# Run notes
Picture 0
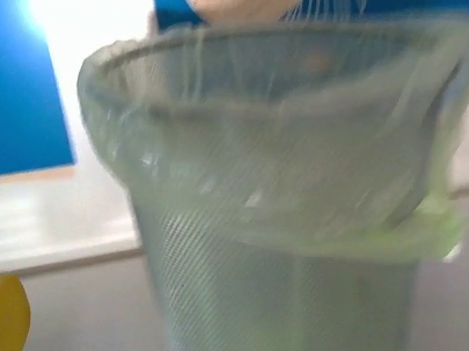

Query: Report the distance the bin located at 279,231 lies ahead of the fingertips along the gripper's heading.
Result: Approximately 0.120 m
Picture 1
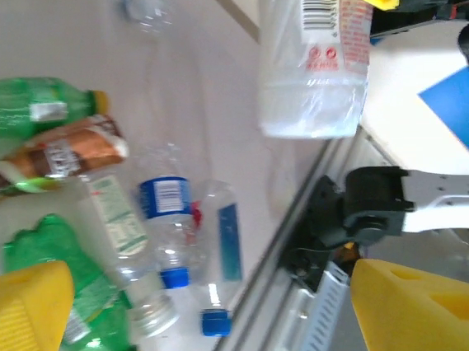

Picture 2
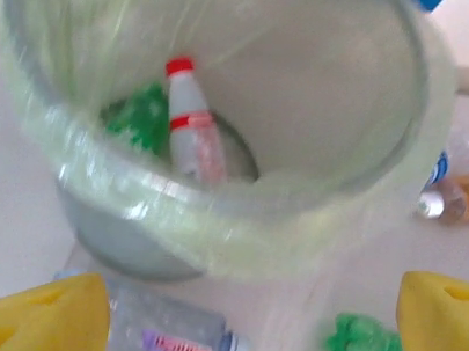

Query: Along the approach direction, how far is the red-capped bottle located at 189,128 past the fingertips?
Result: Approximately 0.339 m
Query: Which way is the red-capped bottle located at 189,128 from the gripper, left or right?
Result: Left
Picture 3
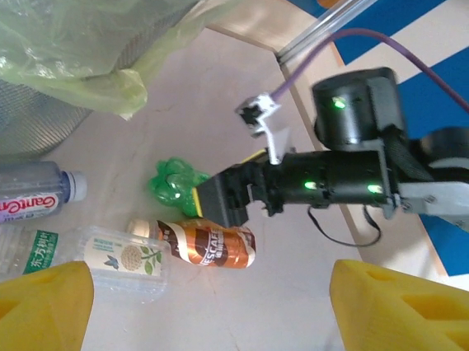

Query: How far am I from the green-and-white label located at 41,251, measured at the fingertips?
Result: Approximately 0.243 m
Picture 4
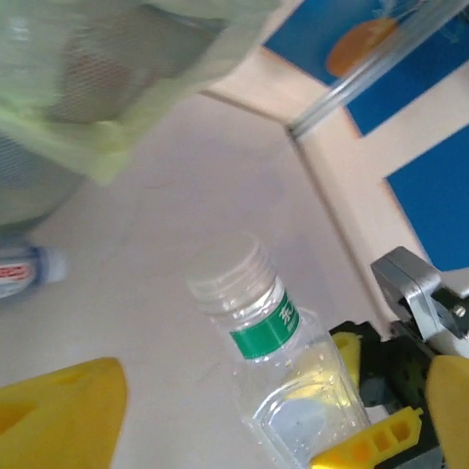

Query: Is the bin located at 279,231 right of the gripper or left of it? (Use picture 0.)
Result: Right
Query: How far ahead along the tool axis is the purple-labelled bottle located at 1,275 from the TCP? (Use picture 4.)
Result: Approximately 0.169 m
